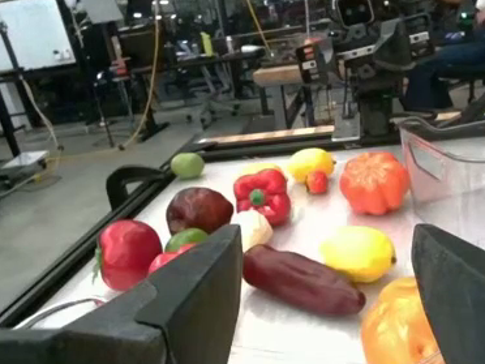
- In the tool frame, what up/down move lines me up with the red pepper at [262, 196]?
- Down: 13.9 cm.
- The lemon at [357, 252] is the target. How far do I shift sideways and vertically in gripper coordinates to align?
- Right: 5.2 cm, down: 14.4 cm.
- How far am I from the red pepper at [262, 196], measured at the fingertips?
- 38.6 cm.
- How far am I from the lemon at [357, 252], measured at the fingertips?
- 28.4 cm.
